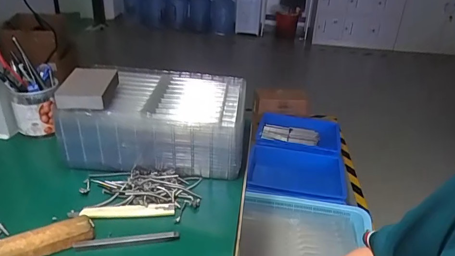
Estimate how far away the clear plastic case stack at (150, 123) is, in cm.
62.5
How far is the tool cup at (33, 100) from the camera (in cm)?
65.2
